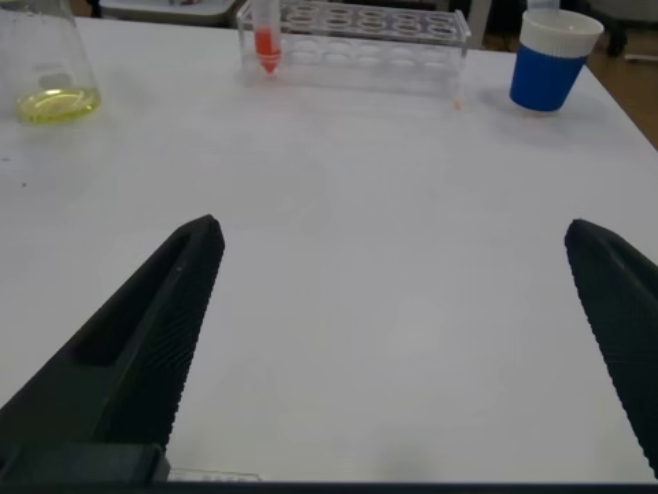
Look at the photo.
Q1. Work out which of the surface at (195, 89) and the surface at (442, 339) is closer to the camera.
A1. The surface at (442, 339)

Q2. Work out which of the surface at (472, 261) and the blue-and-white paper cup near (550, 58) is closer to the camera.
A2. The surface at (472, 261)

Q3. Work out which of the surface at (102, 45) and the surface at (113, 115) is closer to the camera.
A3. The surface at (113, 115)

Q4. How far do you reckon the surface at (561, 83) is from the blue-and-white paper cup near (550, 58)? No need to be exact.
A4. Approx. 3 centimetres

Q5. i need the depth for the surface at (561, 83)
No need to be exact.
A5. Approx. 44 centimetres

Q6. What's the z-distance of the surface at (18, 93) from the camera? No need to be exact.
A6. Approx. 41 centimetres

